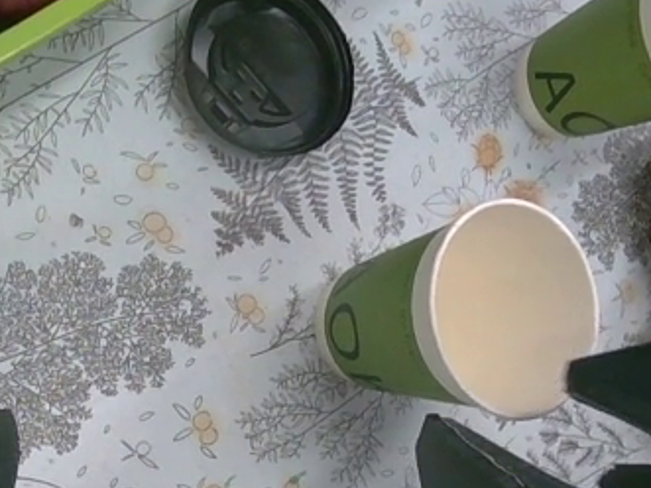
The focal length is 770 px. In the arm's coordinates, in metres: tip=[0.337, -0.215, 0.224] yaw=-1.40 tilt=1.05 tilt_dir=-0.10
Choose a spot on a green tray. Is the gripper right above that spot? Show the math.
Green tray: pixel (6, 48)
Spot straight below the gripper: (22, 429)
Offset right in the picture ≈ -0.026 m
Offset up in the picture ≈ 0.127 m
Picture right, in the arm's axes = (cos(yaw), sin(yaw)) = (cos(-1.40), sin(-1.40)) = (0.170, -0.985)
Picture up, in the arm's axes = (-sin(yaw), cos(yaw)) = (0.985, 0.170)
Move = offset right × picture right + offset up × picture up = -0.026 × (0.170, -0.985) + 0.127 × (0.985, 0.170) = (0.121, 0.047) m
Target = tip + move = (0.337, -0.215) + (0.121, 0.047) = (0.458, -0.168) m
Distance to move = √(0.121² + 0.047²) = 0.130 m
Lined up (within 0.02 m)? 0.130 ≥ 0.02, so no
